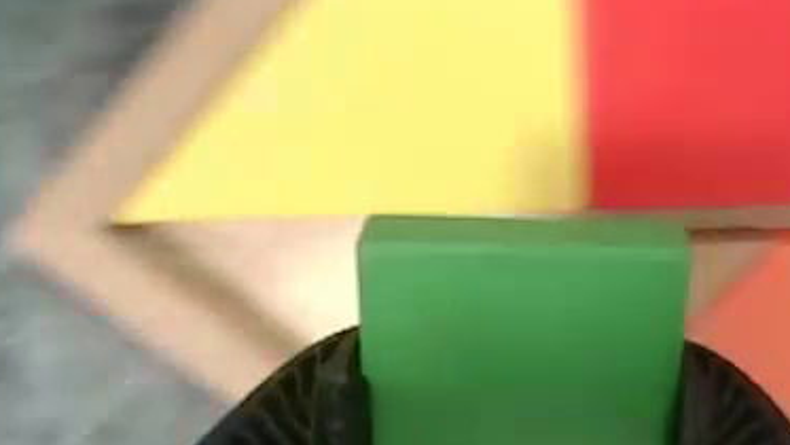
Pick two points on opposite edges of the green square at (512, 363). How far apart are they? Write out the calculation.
Physical span ≈ 3.8 cm
Edge pixels: (363, 362), (679, 366)
Span in pixels = √((679 − 363)² + (366 − 362)²) = 316 px
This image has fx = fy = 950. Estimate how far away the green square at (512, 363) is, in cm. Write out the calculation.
Depth = focal length × physical span / span in pixels = 950 × 3.8 / 316 = 11.4 cm
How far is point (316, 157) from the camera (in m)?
0.15
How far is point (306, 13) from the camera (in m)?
0.14
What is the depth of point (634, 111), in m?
0.15
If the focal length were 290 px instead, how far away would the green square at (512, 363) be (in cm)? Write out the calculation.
Depth = focal length × physical span / span in pixels = 290 × 3.8 / 316 = 3.5 cm
